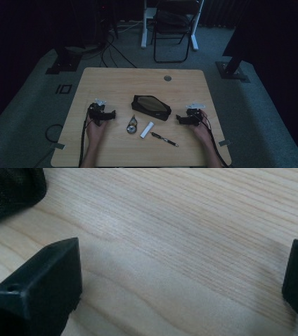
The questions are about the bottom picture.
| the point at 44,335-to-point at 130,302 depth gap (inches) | 1.3 |
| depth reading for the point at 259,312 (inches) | 3.8 |
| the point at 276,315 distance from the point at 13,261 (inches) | 4.3 |
